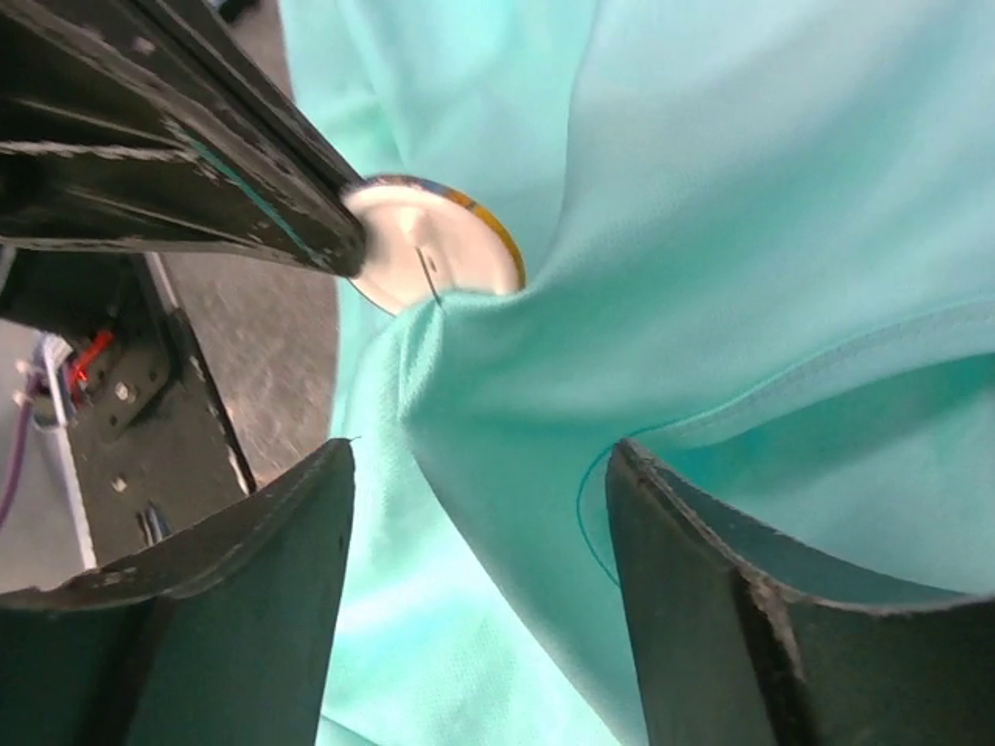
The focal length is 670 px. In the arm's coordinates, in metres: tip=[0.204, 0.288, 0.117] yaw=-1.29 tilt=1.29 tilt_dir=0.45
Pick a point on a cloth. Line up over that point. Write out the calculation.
Cloth: at (812, 187)
Spot straight below the gripper: (486, 453)
Gap right in the picture ≈ 0.075 m
Gap up in the picture ≈ 0.076 m
Picture right, in the arm's axes = (cos(yaw), sin(yaw)) = (cos(-1.29), sin(-1.29)) = (0.277, -0.961)
Picture up, in the arm's axes = (-sin(yaw), cos(yaw)) = (0.961, 0.277)
Move = gap right * picture right + gap up * picture up = 0.075 * (0.277, -0.961) + 0.076 * (0.961, 0.277) = (0.094, -0.051) m
Target = tip + move = (0.204, 0.288) + (0.094, -0.051) = (0.298, 0.237) m
Length of the move = sqrt(0.094^2 + (-0.051)^2) = 0.107 m
Lined up before moving (within 0.02 m)? 0.107 >= 0.02, so no
